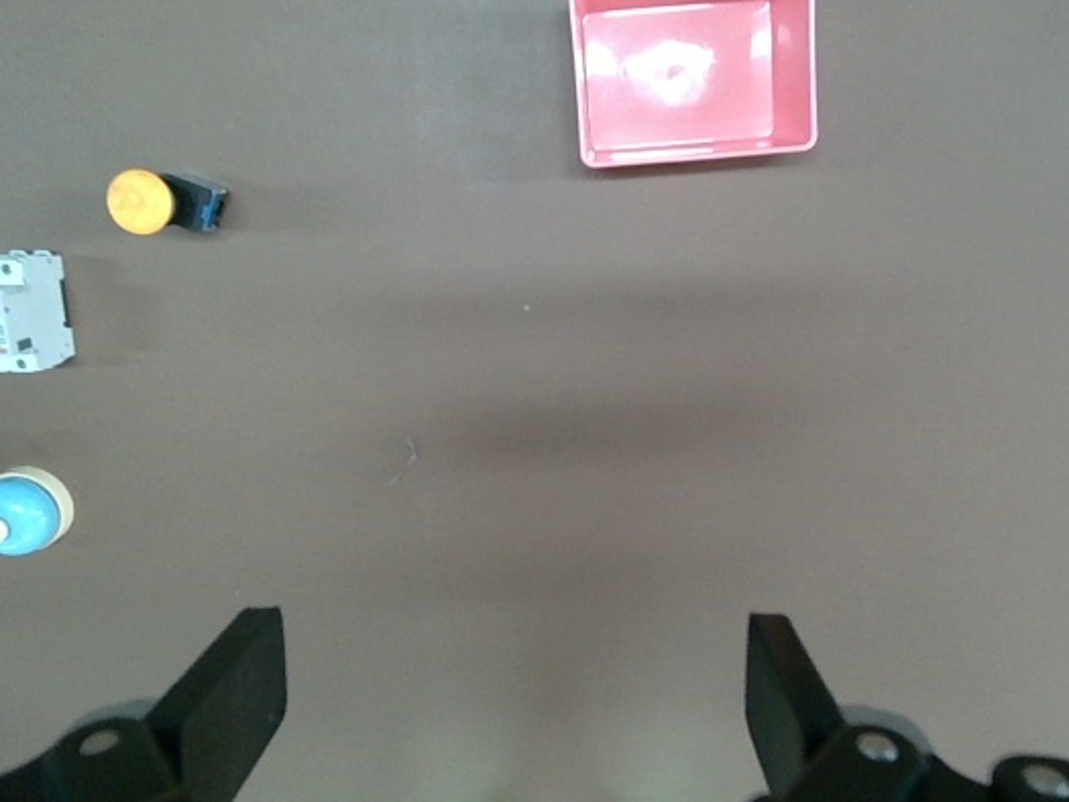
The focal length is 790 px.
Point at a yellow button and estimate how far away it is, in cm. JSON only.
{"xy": [143, 202], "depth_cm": 47.2}
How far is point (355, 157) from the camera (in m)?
0.54
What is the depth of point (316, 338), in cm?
57.1
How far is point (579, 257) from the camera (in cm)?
56.1
